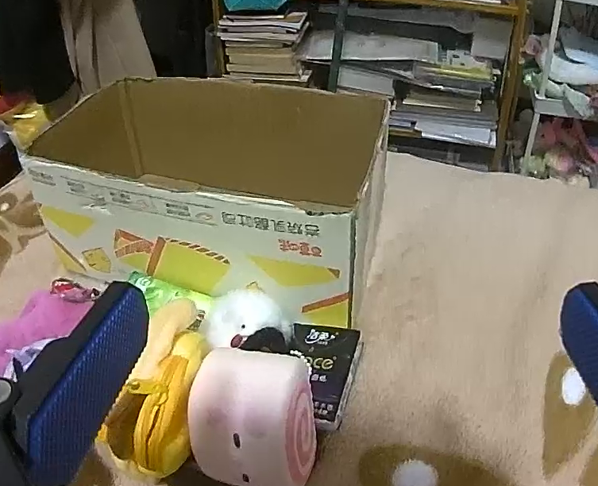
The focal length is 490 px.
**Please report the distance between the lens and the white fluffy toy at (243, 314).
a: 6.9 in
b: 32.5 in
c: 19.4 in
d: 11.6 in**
d: 11.6 in

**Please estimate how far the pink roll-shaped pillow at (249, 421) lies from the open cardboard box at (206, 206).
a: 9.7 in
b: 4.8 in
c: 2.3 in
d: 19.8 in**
b: 4.8 in

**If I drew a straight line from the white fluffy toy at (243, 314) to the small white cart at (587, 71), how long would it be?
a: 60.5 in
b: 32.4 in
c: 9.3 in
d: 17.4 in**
b: 32.4 in

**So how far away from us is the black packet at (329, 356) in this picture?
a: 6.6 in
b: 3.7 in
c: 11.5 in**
c: 11.5 in

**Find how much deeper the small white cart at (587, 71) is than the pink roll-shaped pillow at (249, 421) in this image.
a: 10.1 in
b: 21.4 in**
b: 21.4 in

